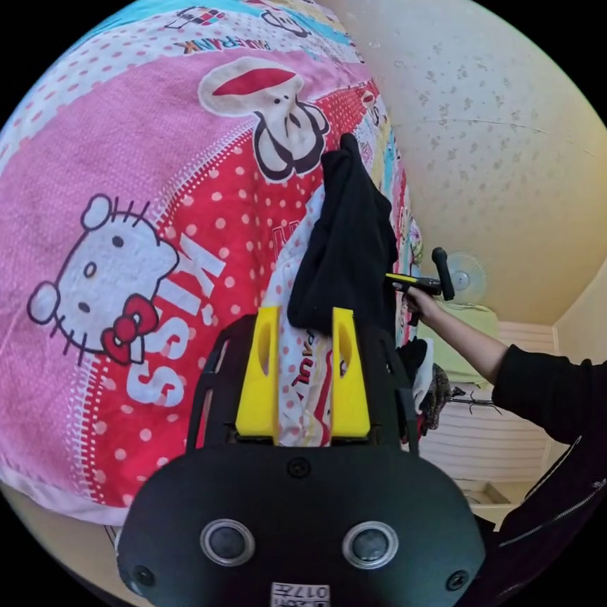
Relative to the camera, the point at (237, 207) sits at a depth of 13.9 cm.
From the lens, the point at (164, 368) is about 9.6 cm away.
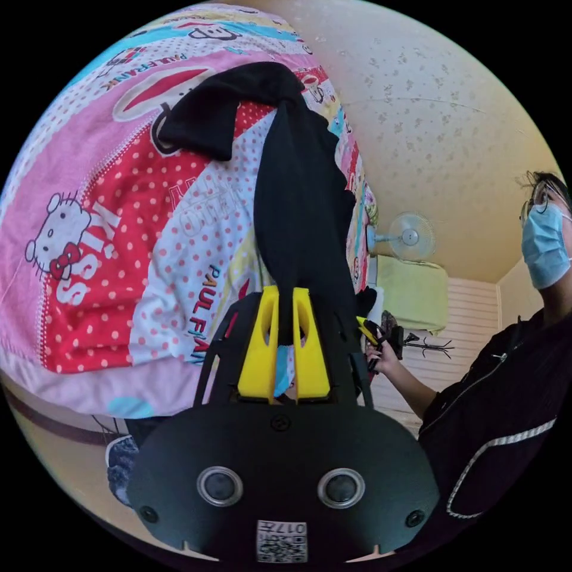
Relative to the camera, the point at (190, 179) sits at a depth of 17.6 cm.
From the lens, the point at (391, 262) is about 223.7 cm away.
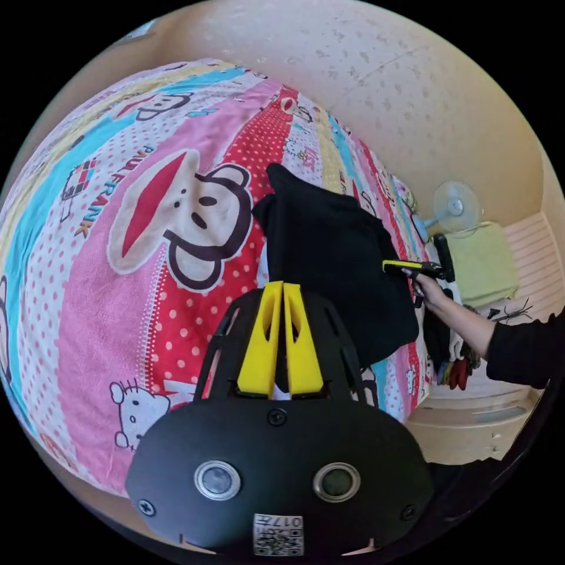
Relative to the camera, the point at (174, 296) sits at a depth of 14.2 cm.
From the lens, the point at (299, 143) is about 34.6 cm away.
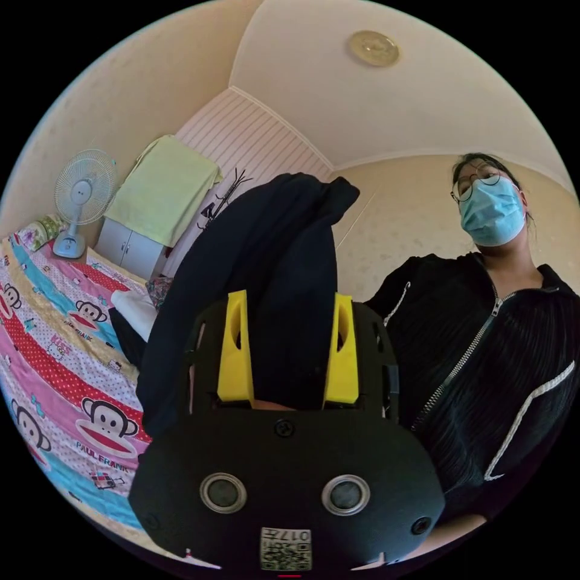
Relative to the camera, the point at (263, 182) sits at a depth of 205.9 cm.
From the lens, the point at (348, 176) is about 208.1 cm away.
